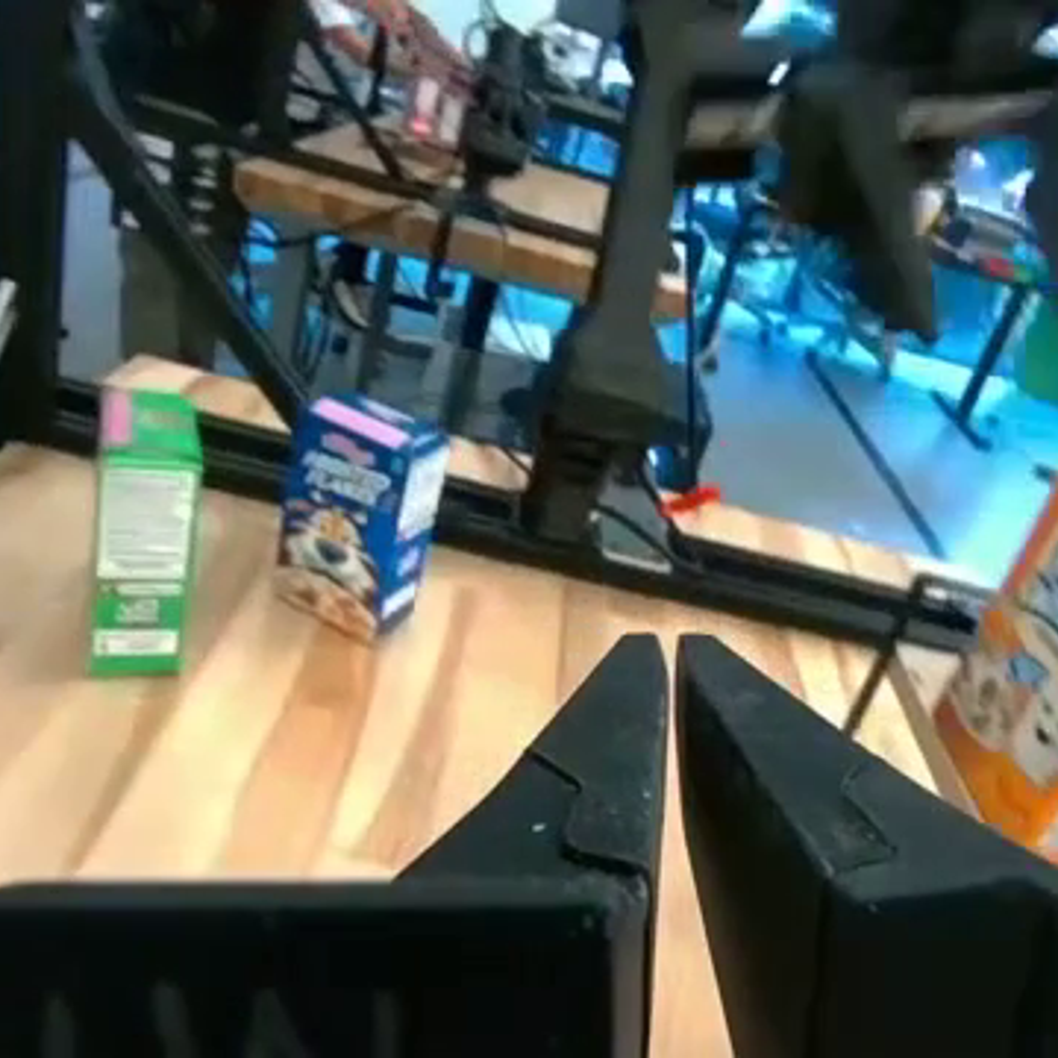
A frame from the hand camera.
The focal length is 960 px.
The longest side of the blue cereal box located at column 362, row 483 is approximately 5.1 in.
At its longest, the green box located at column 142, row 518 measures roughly 5.4 in.
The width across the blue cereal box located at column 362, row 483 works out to 3.3 in.
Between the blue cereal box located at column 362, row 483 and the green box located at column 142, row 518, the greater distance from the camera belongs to the blue cereal box.
